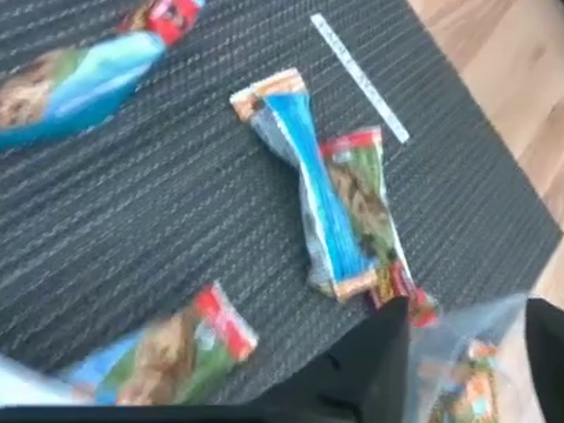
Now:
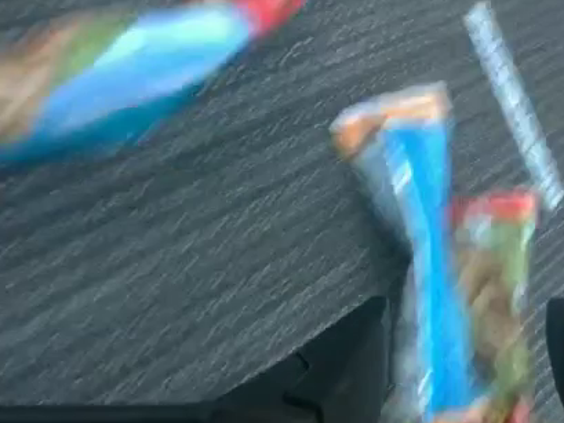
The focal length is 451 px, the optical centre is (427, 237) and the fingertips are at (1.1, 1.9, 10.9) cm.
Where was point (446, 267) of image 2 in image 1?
[326, 178]
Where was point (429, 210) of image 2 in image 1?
[306, 142]
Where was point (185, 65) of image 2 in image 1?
[125, 72]
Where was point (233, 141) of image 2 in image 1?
[165, 119]
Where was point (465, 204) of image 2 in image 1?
[333, 141]
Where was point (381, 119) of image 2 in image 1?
[262, 92]
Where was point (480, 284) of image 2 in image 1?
[353, 189]
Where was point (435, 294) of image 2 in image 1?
[321, 195]
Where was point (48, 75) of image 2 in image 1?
[48, 85]
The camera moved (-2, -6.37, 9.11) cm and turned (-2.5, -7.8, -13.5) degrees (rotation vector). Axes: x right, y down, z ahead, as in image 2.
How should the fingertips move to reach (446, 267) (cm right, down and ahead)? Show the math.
Match in image 1: (326, 178)
Lens distortion: small
Corrected for the turn = (326, 178) rotated by (2.5, 7.8, 13.5) degrees = (406, 145)
Shift in y = 145 - 267 = -122 px
Pixels from centre = 145 - 237 = -92 px
Depth = (focal length * move down - pixels from centre * move ahead) / shift = (451 * (-6.37) - (-92) * 9.11) / (-122) = (-2872.87 - (-838.12)) / (-122) = -2034.75 / (-122) = 16.7 cm
Right of the camera = (x - centre x) * depth / focal length = (446 - 427) * 16.7 / 451 = 0.7 cm
Down from the camera = (y - centre y) * depth / focal length = (267 - 237) * 16.7 / 451 = 1.1 cm
Offset = (right, down, depth) - fingertips = (0.7, 1.1, 16.7) - (1.1, 1.9, 10.9) = (-0.4, -0.8, 5.8) cm
Would closing now pinch that exact spot? no
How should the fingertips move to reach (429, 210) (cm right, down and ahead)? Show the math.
Match in image 1: (306, 142)
Lens distortion: small
Corrected for the turn = (306, 142) rotated by (2.5, 7.8, 13.5) degrees = (396, 106)
Shift in y = 106 - 210 = -104 px
Pixels from centre = 106 - 237 = -131 px
Depth = (focal length * move down - pixels from centre * move ahead) / shift = (451 * (-6.37) - (-131) * 9.11) / (-104) = (-2872.87 - (-1193.41)) / (-104) = -1679.46 / (-104) = 16.1 cm
Right of the camera = (x - centre x) * depth / focal length = (429 - 427) * 16.1 / 451 = 0.1 cm
Down from the camera = (y - centre y) * depth / focal length = (210 - 237) * 16.1 / 451 = -1.0 cm
Offset = (right, down, depth) - fingertips = (0.1, -1.0, 16.1) - (1.1, 1.9, 10.9) = (-1.0, -2.9, 5.2) cm
Would closing now pinch that exact spot? no
